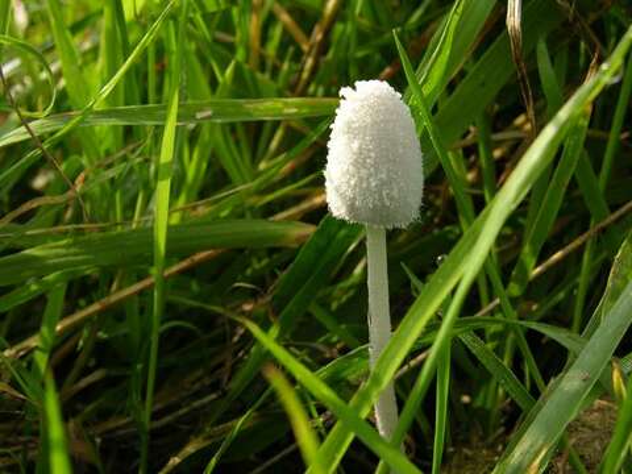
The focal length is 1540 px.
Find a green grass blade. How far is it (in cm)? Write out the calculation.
Location: (549, 207)
Edges: (512, 295), (587, 113)
Span in the image = √((587 - 512)² + (295 - 113)²) = 197 px
Actual span ≈ 4.4 cm
Distance = focal length × actual span / span in the image = 1540 × 4.4 / 197 = 34.4 cm
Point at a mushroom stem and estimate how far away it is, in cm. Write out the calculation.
Location: (379, 323)
Edges: (374, 225), (387, 439)
Span in the image = √((387 - 374)² + (439 - 225)²) = 214 px
Actual span ≈ 3.9 cm
Distance = focal length × actual span / span in the image = 1540 × 3.9 / 214 = 28.1 cm
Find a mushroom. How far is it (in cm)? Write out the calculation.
Location: (375, 196)
Edges: (370, 80), (389, 439)
Span in the image = √((389 - 370)² + (439 - 80)²) = 360 px
Actual span ≈ 6.2 cm
Distance = focal length × actual span / span in the image = 1540 × 6.2 / 360 = 26.5 cm
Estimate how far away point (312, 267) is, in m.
0.348
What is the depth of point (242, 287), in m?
0.387
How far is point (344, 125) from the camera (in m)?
0.268
